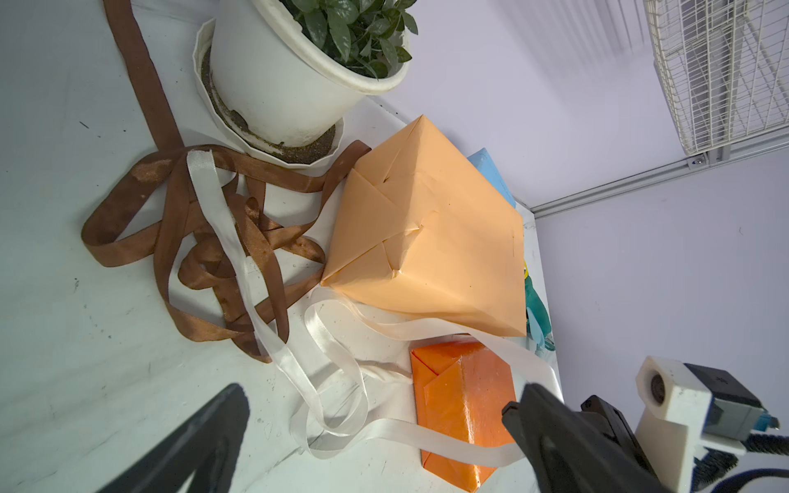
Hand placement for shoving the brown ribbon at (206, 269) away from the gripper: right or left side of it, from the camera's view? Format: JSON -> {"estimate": "right"}
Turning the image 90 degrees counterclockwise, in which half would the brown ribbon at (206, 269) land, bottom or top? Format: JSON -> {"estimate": "bottom"}
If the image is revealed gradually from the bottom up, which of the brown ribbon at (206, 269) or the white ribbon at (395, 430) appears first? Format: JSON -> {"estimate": "the white ribbon"}
